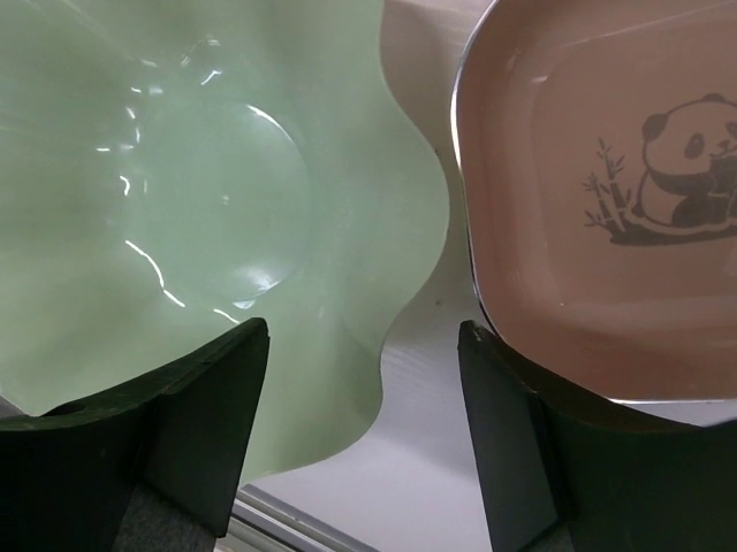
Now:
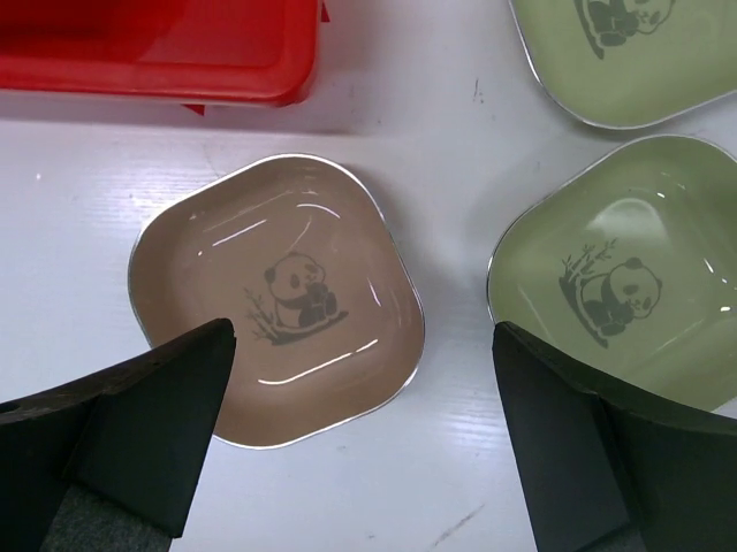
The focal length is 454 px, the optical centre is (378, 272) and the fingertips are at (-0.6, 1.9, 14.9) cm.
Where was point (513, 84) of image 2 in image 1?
out of view
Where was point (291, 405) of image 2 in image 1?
[611, 343]
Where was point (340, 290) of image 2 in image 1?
out of view
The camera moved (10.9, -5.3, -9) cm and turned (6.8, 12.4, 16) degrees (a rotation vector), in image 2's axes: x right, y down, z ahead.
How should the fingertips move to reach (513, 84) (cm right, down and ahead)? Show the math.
Same point in image 1: out of view, so can't triangulate
Estimated depth ≈ 25.0 cm
Right of the camera ≈ 7.5 cm
Down from the camera ≈ -10.5 cm
From the fingertips = (right, down, depth) − fingertips = (7.5, -10.5, 25.0) − (-0.6, 1.9, 14.9) = (8.1, -12.4, 10.1) cm
Would the fingertips close on that exact spot? no
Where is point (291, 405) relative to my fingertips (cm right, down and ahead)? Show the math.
Same point in image 1: (611, 343)
Lens distortion: small
Corrected for the turn = (611, 343) rotated by (-6.8, -12.4, -16) degrees = (518, 340)
Shift in x = 518 − 291 = 227 px
Pixels from centre = 518 − 378 = 140 px
Depth = (focal length × move right − pixels from centre × move ahead) ÷ shift = (454 × 10.9 − 140 × (-9)) ÷ 227 = (4948.6 − (-1260)) ÷ 227 = 6208.6 ÷ 227 = 27.4 cm
Right of the camera = (x − centre x) × depth ÷ focal length = (291 − 378) × 27.4 ÷ 454 = -5.3 cm
Down from the camera = (y − centre y) × depth ÷ focal length = (405 − 272) × 27.4 ÷ 454 = 8.0 cm
From the fingertips = (right, down, depth) − fingertips = (-5.3, 8.0, 27.4) − (-0.6, 1.9, 14.9) = (-4.7, 6.1, 12.5) cm
Would the fingertips close on that exact spot? no
